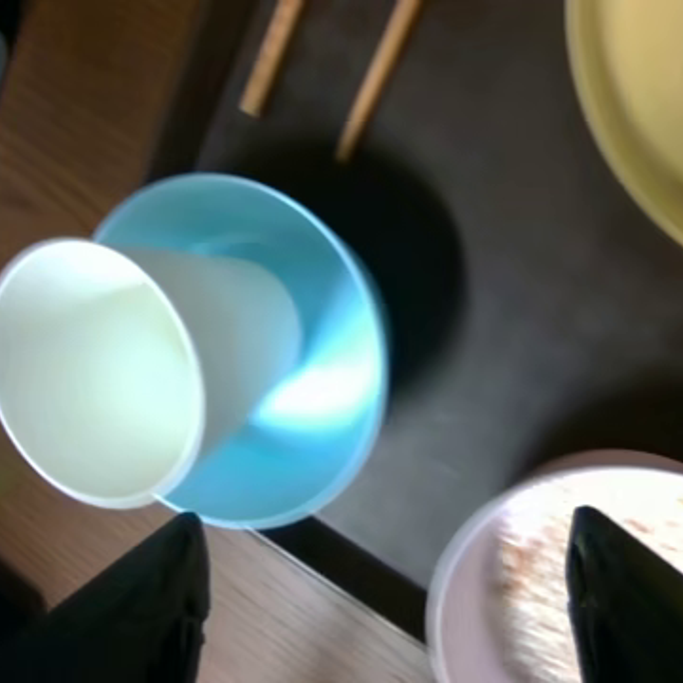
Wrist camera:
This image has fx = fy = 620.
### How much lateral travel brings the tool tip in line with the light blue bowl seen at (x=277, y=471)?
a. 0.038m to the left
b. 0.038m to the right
a

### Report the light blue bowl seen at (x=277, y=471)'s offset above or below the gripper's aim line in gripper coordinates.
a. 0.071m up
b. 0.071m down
b

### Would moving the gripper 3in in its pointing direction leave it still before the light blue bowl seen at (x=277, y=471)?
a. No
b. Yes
b

